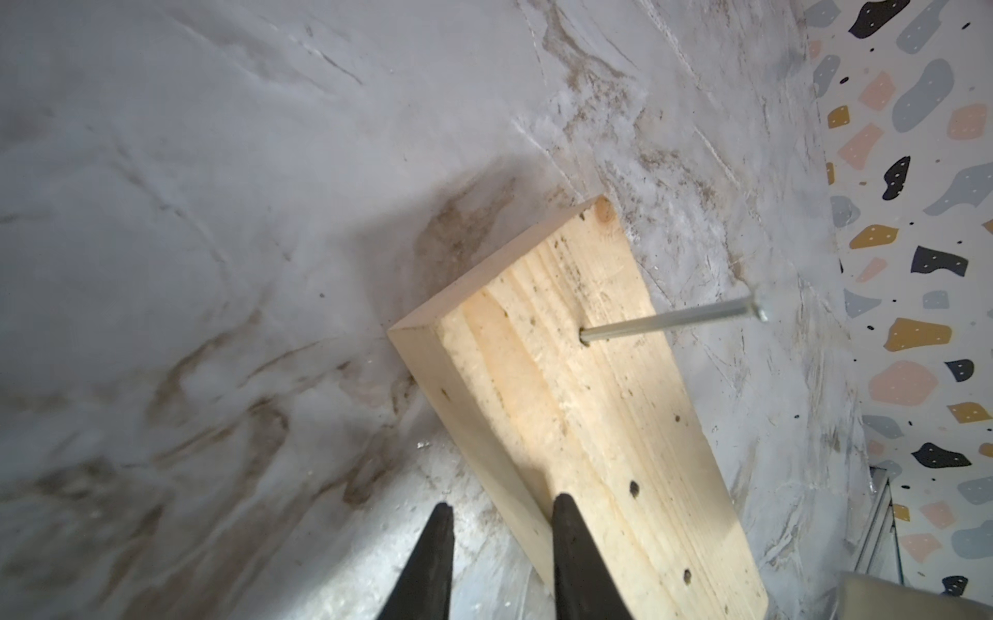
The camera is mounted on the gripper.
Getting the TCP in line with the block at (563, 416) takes 2.1 centimeters to the right and 2.0 centimeters up.
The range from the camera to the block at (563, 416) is 10.0 centimeters.
